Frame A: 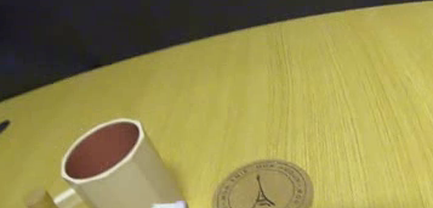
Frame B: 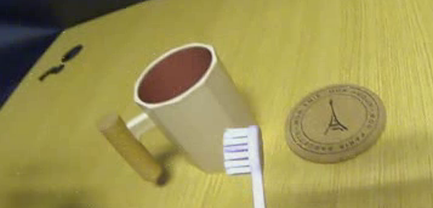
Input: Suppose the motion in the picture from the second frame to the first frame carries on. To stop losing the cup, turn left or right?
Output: Left.
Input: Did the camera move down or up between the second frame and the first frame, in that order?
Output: Up.
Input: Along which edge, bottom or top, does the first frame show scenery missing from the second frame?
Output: Top.
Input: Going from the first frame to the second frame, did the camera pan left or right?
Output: Left.
